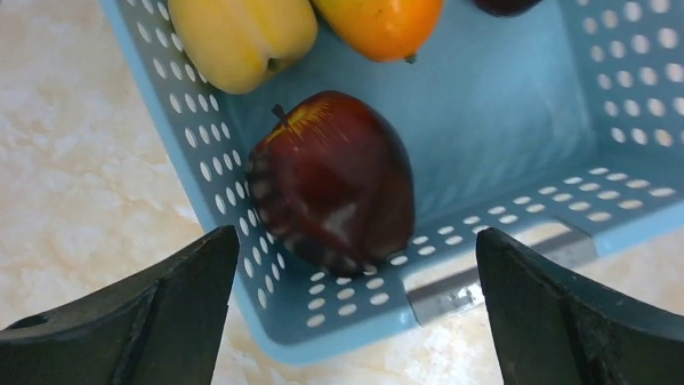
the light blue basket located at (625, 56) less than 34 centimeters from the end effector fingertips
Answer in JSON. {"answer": true}
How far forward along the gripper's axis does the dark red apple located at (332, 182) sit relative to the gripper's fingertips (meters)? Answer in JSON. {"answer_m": 0.035}
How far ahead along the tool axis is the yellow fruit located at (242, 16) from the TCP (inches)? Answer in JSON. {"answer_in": 3.6}
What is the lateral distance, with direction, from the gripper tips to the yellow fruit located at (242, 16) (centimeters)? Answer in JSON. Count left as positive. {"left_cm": 4.9}
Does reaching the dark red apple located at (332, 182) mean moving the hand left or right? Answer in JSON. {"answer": "left"}
